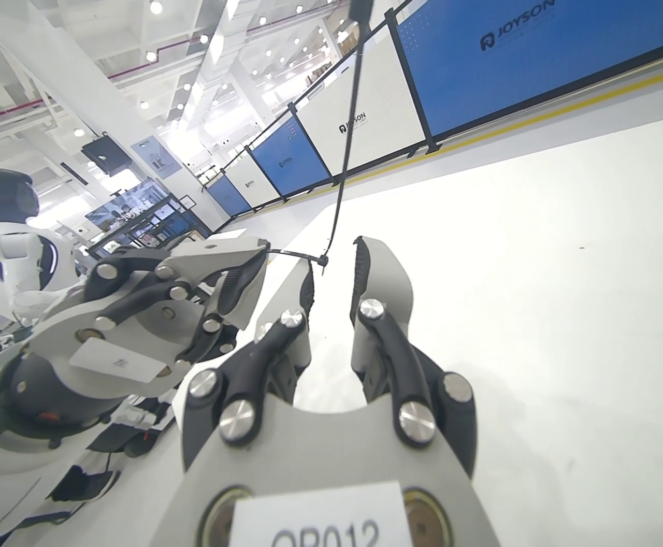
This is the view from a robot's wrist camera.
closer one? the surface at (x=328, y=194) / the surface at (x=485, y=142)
The surface at (x=485, y=142).
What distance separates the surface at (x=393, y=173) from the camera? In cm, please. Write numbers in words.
Two hundred twenty-eight centimetres.
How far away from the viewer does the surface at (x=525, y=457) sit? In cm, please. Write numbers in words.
Fourteen centimetres.
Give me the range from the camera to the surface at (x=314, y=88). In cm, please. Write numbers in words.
Two hundred forty-five centimetres.
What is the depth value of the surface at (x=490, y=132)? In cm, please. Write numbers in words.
One hundred eighty centimetres.
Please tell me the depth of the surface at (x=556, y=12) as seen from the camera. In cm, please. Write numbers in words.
One hundred thirty-two centimetres.
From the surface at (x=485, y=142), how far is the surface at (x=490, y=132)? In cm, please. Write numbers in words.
Fourteen centimetres.
